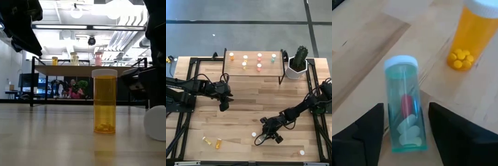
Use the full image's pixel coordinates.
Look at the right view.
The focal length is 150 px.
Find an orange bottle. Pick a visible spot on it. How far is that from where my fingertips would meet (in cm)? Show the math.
Where the fingertips would meet: at (409, 109), depth ≈ 10.9 cm
Orange bottle: at (475, 34), depth ≈ 8.9 cm
Ahead = object depth - fingertip depth = 8.9 - 10.9 = -2.0 cm
Right of the fingertips ≈ 3.7 cm
Down from the fingertips ≈ -4.8 cm
Distance = √(ahead² + right² + down²) = √((-2.0)² + 3.7² + (-4.8)²) = 6.4 cm
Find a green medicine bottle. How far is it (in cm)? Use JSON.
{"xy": [405, 110], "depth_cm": 9.5}
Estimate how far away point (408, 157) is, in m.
0.10
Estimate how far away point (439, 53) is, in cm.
13.4
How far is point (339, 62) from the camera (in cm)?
14.1
